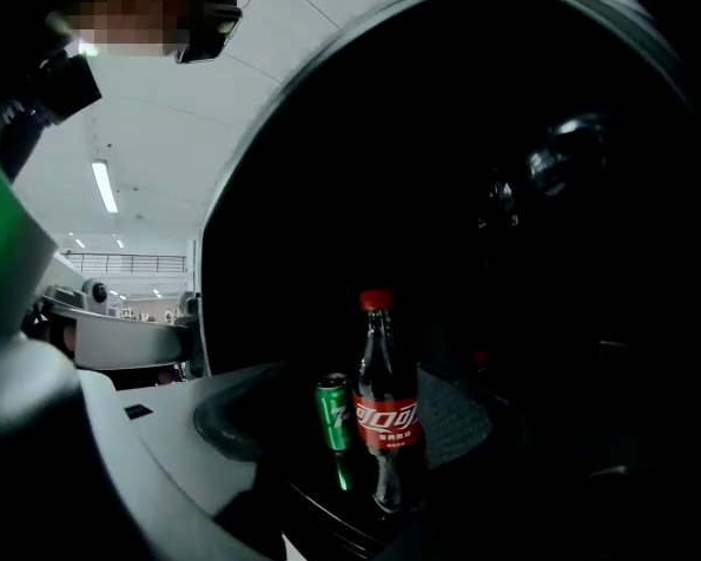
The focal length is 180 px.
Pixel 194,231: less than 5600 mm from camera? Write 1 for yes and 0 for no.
1
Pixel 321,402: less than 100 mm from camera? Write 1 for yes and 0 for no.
0
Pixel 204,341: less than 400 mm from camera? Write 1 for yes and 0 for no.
1
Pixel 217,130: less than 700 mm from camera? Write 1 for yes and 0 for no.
0
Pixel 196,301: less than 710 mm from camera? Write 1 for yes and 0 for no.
0
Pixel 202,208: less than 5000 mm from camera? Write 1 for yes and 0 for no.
1
